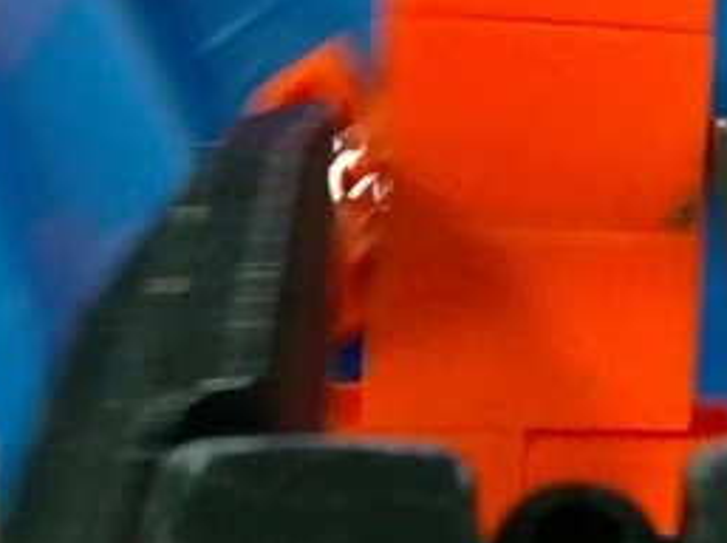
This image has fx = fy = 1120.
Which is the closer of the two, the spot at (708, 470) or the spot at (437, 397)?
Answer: The spot at (708, 470)
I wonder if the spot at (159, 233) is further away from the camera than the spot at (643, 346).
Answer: No
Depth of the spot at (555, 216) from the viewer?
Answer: 10.8 centimetres
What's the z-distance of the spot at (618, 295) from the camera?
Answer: 11.0 centimetres
